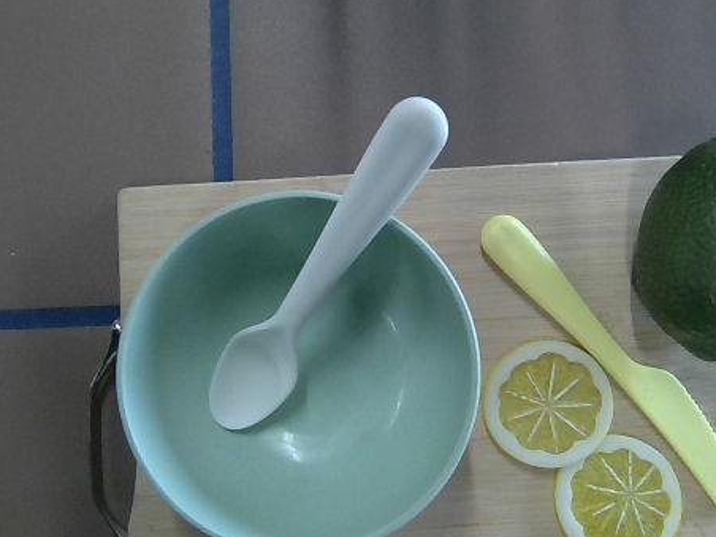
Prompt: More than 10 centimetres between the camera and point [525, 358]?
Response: yes

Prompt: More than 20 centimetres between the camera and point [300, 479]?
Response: yes

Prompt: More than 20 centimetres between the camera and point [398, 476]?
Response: yes

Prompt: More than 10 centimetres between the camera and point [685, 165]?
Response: yes

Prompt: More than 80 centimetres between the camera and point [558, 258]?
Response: no

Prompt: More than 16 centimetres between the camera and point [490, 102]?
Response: yes

